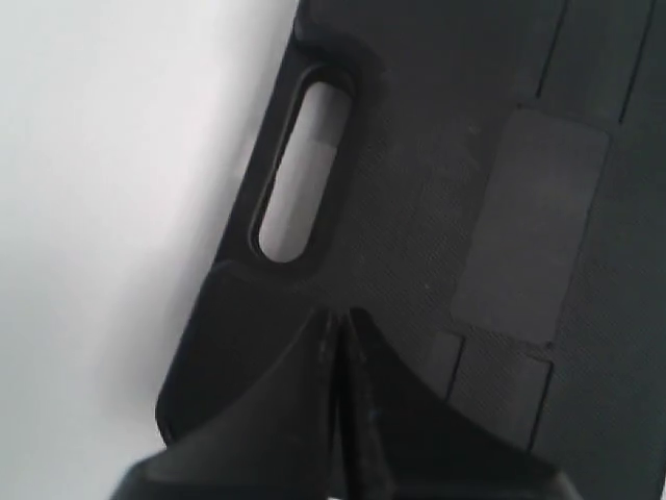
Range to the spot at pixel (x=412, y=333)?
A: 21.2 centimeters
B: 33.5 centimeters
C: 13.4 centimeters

A

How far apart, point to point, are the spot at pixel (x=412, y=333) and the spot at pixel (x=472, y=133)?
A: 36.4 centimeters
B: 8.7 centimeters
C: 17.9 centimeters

B

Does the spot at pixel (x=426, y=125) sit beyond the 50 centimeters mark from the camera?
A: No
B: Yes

A

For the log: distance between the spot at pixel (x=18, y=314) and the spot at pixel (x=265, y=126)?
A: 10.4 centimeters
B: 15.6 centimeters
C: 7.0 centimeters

B

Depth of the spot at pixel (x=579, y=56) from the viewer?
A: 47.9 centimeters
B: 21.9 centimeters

B

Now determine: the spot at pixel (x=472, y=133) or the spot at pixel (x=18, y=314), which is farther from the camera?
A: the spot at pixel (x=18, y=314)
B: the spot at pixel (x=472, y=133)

A

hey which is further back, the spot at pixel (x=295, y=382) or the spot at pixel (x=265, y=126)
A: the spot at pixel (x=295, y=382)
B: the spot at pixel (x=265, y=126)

B

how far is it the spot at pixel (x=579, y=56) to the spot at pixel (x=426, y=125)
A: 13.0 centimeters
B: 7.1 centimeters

B

